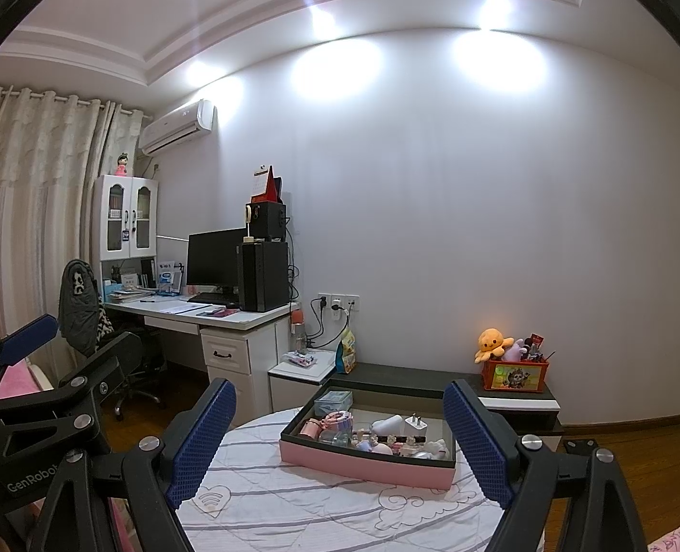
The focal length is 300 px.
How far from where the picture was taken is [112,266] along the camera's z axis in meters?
1.906

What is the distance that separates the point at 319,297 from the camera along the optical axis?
171.0cm

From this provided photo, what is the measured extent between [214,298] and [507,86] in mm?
2255

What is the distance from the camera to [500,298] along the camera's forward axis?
4.508ft

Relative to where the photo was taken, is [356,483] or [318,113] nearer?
[356,483]

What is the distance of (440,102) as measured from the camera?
1.402 meters

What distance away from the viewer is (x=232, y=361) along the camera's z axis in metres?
1.303

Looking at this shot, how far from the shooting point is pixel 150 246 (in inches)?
85.85

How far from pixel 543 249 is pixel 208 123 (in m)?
2.395

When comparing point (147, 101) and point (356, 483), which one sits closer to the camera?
point (356, 483)

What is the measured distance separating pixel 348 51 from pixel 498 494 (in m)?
2.174

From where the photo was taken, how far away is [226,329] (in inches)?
51.63

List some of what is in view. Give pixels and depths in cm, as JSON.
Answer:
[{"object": "low dark cabinet", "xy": [439, 379], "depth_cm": 138.7}, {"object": "striped white cloth", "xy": [324, 537], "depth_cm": 25.4}, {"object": "chair", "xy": [99, 331], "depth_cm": 131.7}, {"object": "white charger plug", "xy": [416, 425], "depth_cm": 44.2}, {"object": "orange plush", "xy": [492, 343], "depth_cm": 125.2}, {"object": "white desk", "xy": [228, 321], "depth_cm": 129.4}]

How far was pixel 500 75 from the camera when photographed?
4.133 feet

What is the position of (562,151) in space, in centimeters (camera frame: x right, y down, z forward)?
(122.5, -73.2, 118.8)

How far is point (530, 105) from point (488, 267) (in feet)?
3.335

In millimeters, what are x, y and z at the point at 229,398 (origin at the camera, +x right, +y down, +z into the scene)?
(-45, 49, 107)

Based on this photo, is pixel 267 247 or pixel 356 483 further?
pixel 267 247
